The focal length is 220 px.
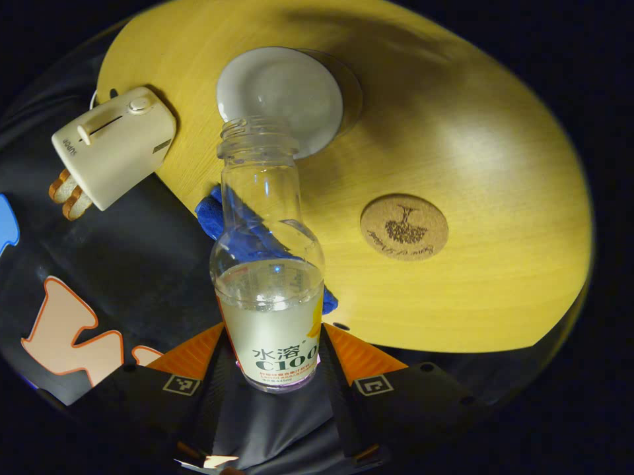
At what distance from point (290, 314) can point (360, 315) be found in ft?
1.240

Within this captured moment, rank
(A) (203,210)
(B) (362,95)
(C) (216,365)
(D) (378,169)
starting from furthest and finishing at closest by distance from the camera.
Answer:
(A) (203,210), (D) (378,169), (B) (362,95), (C) (216,365)

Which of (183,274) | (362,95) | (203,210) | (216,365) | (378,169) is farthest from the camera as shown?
(183,274)

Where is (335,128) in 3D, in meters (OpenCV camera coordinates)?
(0.013, -0.071, 0.107)

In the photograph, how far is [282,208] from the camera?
89 millimetres

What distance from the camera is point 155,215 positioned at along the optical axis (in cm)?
33.9

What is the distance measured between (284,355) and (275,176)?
9.9cm

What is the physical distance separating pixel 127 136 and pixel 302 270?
252mm

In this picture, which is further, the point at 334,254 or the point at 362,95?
the point at 334,254

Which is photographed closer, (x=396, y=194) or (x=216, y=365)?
(x=216, y=365)

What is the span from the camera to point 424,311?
303mm

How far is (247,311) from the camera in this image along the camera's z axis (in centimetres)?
8.3

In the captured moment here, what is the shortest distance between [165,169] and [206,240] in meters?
0.198

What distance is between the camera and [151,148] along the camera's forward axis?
18.4 cm

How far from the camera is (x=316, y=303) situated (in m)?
0.098

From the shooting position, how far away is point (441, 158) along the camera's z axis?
5.11 inches

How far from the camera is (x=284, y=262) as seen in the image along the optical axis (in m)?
0.086

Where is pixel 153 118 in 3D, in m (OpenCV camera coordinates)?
(-0.183, -0.167, 0.155)

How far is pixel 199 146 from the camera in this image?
0.745ft

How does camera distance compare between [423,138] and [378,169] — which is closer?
[423,138]

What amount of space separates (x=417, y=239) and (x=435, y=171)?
0.085 m

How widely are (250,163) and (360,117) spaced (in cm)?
10.6

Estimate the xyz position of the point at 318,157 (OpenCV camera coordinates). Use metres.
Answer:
(0.004, -0.083, 0.180)
